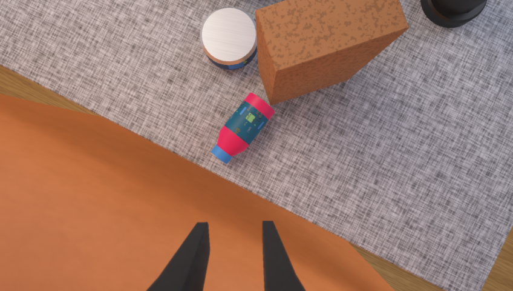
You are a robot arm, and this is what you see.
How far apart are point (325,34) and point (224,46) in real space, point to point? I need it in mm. 198 mm
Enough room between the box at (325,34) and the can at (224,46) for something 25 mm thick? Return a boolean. false
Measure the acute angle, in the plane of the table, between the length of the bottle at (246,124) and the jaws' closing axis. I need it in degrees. 51 degrees
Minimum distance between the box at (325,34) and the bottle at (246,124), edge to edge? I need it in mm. 7 mm
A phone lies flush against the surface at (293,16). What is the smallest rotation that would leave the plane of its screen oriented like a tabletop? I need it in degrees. 0 degrees
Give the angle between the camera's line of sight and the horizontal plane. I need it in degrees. 88 degrees
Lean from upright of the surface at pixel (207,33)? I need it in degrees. 90 degrees
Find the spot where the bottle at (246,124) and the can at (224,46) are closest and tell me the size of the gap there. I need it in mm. 44 mm
